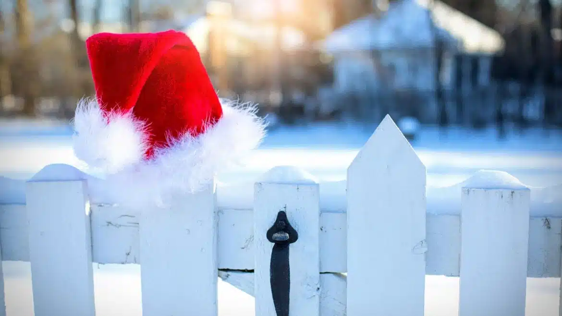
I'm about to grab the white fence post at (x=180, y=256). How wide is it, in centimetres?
approx. 10.5 cm
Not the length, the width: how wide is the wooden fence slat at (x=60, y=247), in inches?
approx. 3.4 in
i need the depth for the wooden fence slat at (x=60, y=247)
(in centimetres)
approx. 93.5 cm
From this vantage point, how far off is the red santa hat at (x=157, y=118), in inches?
approx. 35.8 in
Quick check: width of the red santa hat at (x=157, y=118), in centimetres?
approx. 23.8 cm
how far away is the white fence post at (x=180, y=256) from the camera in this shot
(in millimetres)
approx. 923 mm
